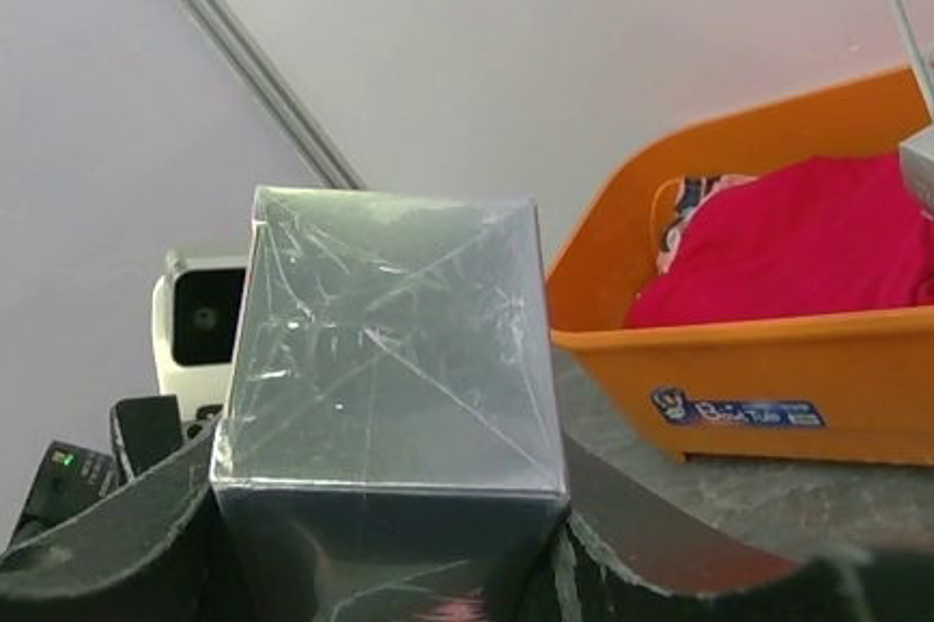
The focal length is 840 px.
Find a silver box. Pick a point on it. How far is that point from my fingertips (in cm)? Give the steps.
Where the fingertips would meet: pixel (384, 395), depth ~ 14.9 cm
Silver box: pixel (392, 481), depth ~ 8.6 cm
Forward = object depth - fingertip depth = 8.6 - 14.9 = -6.3 cm
Right of the fingertips ~ 0.2 cm
Down from the fingertips ~ 0.0 cm
Total distance = sqrt(forward**2 + right**2 + down**2) = sqrt((-6.3)**2 + 0.2**2 + 0.0**2) = 6.3 cm
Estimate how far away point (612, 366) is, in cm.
61.7
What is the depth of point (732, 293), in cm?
63.4
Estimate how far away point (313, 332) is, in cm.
9.7
